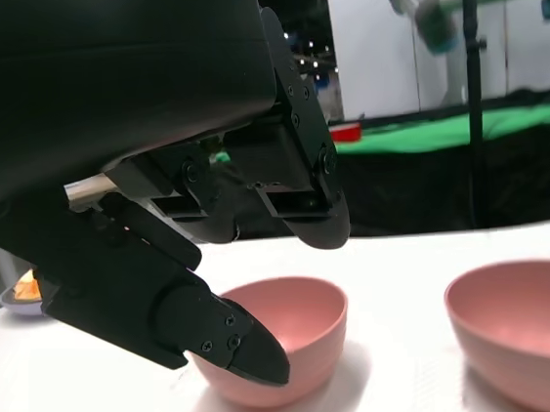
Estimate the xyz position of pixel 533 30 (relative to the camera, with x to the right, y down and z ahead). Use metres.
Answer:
(1.133, -0.769, 1.655)

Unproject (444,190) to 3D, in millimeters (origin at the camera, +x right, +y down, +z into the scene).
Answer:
(385, -34, 866)

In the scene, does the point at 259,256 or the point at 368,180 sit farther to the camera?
the point at 368,180

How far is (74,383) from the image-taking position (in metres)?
0.329

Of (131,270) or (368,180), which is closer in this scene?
(131,270)

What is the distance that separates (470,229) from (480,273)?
0.670 metres

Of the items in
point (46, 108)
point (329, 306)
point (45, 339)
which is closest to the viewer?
point (46, 108)

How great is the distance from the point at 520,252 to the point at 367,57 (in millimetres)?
2233

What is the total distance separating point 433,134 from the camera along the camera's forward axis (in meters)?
0.867

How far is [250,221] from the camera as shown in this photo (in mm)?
1006

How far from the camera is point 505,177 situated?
79.2cm

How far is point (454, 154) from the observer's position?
83.4 centimetres

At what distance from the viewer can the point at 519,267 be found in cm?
26.9

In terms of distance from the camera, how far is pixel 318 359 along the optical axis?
0.234 m

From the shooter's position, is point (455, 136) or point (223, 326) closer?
point (223, 326)

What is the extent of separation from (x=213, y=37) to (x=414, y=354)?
0.282 metres

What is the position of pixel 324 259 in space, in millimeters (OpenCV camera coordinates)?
(68, 72, 524)

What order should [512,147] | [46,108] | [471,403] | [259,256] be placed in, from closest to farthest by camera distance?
1. [46,108]
2. [471,403]
3. [259,256]
4. [512,147]

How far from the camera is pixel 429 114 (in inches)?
46.83

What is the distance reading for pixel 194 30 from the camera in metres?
0.068

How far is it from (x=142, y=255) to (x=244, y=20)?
0.057 meters

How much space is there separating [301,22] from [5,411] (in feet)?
14.056

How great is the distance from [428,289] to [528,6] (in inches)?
73.16
